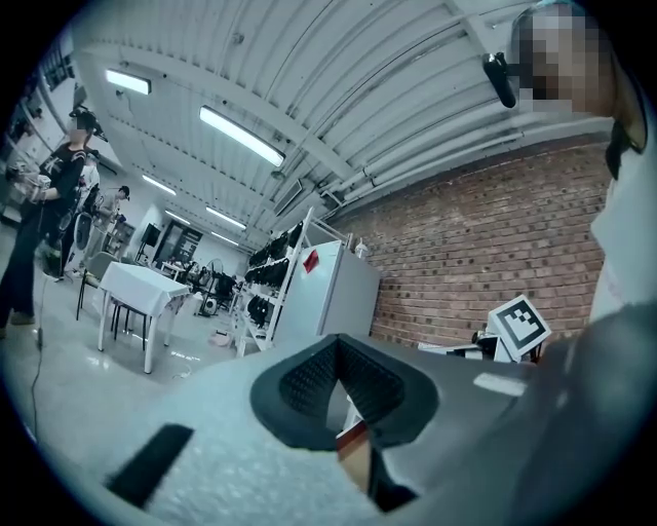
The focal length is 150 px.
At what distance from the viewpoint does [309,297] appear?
3.295 ft

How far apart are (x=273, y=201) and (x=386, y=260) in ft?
9.145

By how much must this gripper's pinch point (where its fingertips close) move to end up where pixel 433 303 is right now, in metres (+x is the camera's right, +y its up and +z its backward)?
(0.688, -0.257, -0.822)

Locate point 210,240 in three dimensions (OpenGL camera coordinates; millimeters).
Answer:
(-3969, 575, -4290)

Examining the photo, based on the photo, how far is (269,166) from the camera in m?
2.230

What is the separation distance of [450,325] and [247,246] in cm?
498.1

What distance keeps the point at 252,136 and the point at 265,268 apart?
151.8 cm

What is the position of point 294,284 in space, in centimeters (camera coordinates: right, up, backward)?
(-31.4, -21.0, -123.8)

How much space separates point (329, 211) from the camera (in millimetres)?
2446

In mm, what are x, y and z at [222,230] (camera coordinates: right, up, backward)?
(-3478, 880, -4252)

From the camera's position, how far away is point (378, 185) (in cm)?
161.6

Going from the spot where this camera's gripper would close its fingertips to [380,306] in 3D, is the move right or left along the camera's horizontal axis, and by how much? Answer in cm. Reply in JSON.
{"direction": "right", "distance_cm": 40.1}

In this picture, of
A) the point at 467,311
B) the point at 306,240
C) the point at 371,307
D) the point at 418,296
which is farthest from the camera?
the point at 306,240

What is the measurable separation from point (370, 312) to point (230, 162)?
318.8 centimetres

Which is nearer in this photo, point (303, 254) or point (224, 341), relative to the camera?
point (303, 254)

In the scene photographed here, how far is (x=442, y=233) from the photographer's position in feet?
3.481

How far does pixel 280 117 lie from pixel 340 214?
5.194 feet

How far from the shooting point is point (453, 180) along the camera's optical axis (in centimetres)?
111.7

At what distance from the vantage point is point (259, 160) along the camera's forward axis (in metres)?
2.124

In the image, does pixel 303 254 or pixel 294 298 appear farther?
pixel 303 254

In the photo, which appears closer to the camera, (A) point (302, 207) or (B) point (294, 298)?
(B) point (294, 298)

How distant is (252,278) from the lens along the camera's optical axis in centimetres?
246.6

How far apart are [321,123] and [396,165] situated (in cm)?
98.4

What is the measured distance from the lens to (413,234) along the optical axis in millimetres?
1282

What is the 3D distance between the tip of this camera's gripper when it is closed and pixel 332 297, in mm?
841

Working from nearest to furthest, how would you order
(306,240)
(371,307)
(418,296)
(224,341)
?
1. (418,296)
2. (371,307)
3. (306,240)
4. (224,341)

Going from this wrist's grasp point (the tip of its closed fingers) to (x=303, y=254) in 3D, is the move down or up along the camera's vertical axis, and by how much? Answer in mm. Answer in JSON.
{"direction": "up", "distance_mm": 90}
